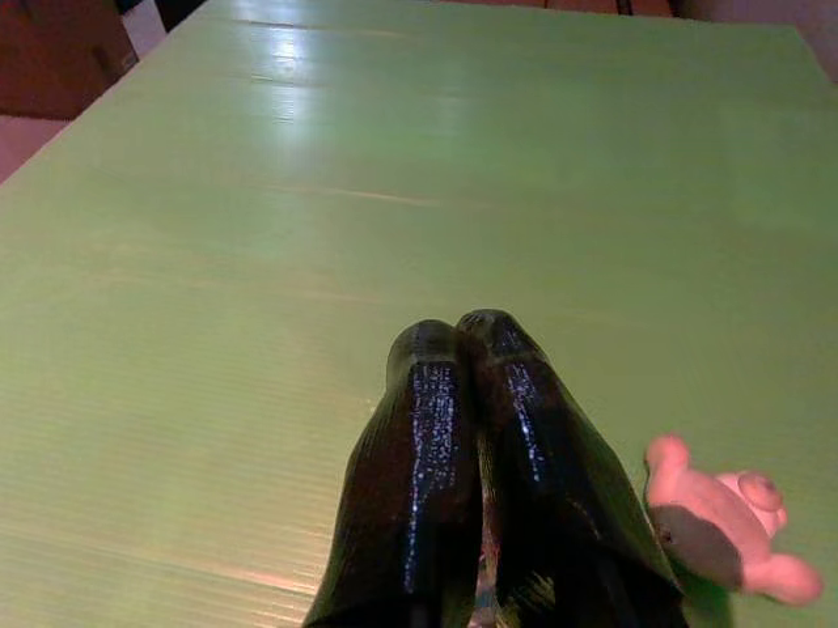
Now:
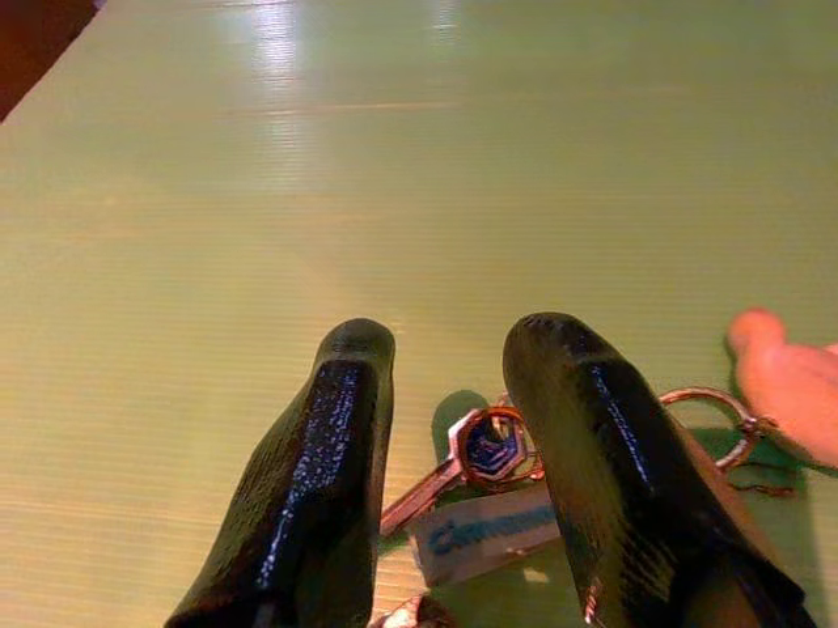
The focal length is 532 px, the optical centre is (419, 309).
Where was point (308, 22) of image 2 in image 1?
[325, 107]
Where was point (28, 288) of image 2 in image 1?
[33, 319]
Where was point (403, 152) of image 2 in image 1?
[394, 243]
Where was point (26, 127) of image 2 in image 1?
[53, 164]
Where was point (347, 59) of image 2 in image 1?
[356, 148]
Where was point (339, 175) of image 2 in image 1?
[334, 256]
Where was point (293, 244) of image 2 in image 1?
[284, 314]
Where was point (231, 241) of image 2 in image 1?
[228, 303]
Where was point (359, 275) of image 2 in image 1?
[339, 352]
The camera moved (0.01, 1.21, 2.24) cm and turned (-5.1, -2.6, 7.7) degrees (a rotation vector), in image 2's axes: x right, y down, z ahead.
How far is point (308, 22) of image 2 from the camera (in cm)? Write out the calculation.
In image 1: (325, 107)
Lens distortion: small
Without the rotation = (325, 107) rotated by (5.1, 2.6, -7.7) degrees = (316, 66)
Disparity in y = 66 - 22 = 44 px
Pixels from centre = 66 - 309 = -243 px
Depth = (focal length * move down - pixels from centre * move ahead) / disparity = (532 * 1.21 - (-243) * 2.24) / 44 = (643.72 - (-544.32)) / 44 = 1188.04 / 44 = 27.0 cm
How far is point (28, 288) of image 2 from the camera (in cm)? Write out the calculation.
In image 1: (33, 319)
Lens distortion: small
Without the rotation = (33, 319) rotated by (5.1, 2.6, -7.7) degrees = (71, 321)
Disparity in x = 71 - 28 = 43 px
Pixels from centre = 71 - 419 = -348 px
Depth = (focal length * move right - pixels from centre * move ahead) / disparity = (532 * 0.01 - (-348) * 2.24) / 43 = (5.32 - (-779.52)) / 43 = 784.84 / 43 = 18.3 cm
